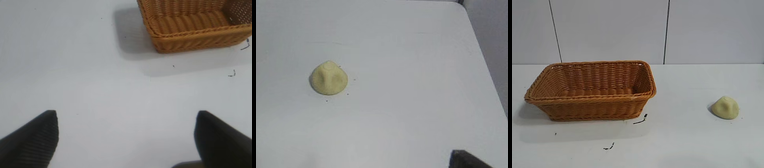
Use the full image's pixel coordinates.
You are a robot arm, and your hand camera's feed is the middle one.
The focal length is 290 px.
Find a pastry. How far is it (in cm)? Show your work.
Location: (329, 77)
Opposite edges: (316, 67), (340, 92)
Size in pixels = √((340 − 316)² + (92 − 67)²) = 35 px
True size ≈ 5.8 cm
Depth = focal length × true size / size in pixels = 290 × 5.8 / 35 = 48.1 cm
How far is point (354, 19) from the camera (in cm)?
62.1
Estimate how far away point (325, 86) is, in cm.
46.6
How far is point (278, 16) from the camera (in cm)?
63.8
